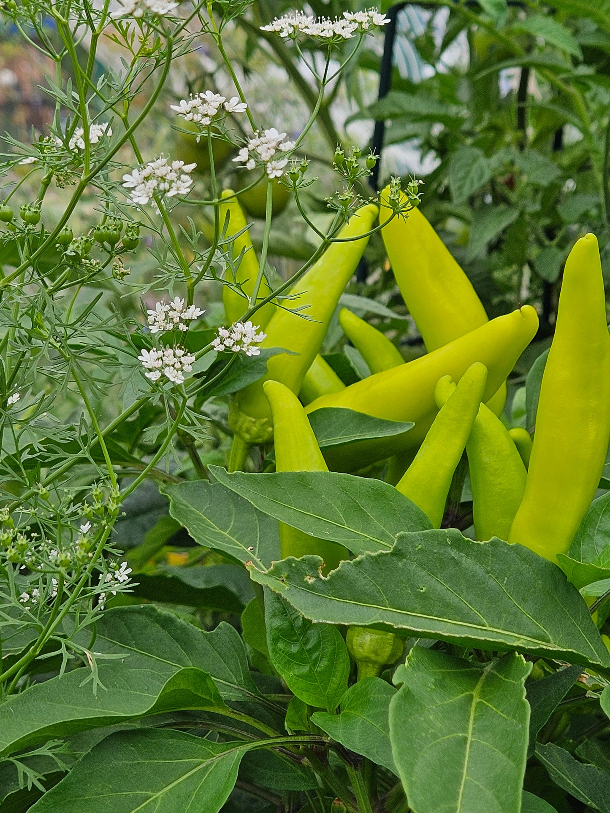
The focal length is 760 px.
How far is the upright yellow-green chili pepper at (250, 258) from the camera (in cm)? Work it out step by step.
Edge pixels: (221, 195), (265, 326)
True span ≈ 8.5 cm
Apparent span = √((265 - 221)² + (326 - 195)²) = 138 px
Distance = focal length × true span / apparent span = 760 × 8.5 / 138 = 46.8 cm
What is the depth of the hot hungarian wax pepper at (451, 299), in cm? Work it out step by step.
Edge pixels: (402, 219), (498, 417)
True span ≈ 13.1 cm
Apparent span = √((498 - 402)² + (417 - 219)²) = 220 px
Distance = focal length × true span / apparent span = 760 × 13.1 / 220 = 45.3 cm
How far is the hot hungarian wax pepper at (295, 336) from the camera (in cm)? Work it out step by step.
Edge pixels: (357, 210), (241, 468)
True span ≈ 16.8 cm
Apparent span = √((357 - 241)² + (468 - 210)²) = 283 px
Distance = focal length × true span / apparent span = 760 × 16.8 / 283 = 45.1 cm
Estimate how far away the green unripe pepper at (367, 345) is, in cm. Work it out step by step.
Edge pixels: (345, 307), (386, 369)
True span ≈ 4.8 cm
Apparent span = √((386 - 345)² + (369 - 307)²) = 74 px
Distance = focal length × true span / apparent span = 760 × 4.8 / 74 = 49.3 cm
